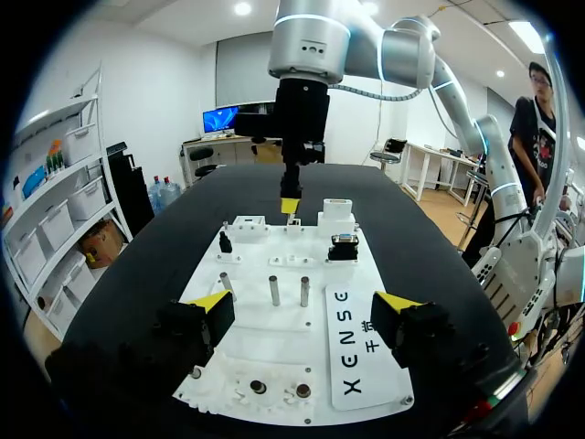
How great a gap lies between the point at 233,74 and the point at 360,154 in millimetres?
2548

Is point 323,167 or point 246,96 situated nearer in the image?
point 323,167

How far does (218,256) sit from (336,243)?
0.557ft

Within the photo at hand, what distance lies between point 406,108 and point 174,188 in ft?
10.122

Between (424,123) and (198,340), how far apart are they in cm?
307.5

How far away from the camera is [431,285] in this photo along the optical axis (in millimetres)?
213

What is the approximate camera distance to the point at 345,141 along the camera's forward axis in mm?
2772

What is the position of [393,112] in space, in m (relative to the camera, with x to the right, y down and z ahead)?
(1.439, -1.731, 2.402)

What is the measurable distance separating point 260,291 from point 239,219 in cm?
15.1

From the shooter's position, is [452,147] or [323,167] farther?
[452,147]

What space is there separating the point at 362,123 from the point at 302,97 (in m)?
2.979

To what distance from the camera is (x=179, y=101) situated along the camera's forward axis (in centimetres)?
184.6

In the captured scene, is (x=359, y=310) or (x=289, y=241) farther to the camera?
(x=289, y=241)

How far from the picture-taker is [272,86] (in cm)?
247.3

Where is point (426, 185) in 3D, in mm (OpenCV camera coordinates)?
(2073, -638, 2669)

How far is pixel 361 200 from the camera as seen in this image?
1.495ft

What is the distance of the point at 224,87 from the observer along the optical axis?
8.146 feet

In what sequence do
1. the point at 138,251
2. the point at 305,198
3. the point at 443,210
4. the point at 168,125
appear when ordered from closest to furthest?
1. the point at 138,251
2. the point at 305,198
3. the point at 168,125
4. the point at 443,210

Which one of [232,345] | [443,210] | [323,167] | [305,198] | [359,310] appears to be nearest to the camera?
[232,345]

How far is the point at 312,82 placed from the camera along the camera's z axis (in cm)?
16.5

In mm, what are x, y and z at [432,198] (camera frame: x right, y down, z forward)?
(1995, -376, 2421)

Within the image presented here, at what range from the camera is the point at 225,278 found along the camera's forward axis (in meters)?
0.176

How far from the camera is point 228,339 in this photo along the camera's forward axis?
6.07 inches
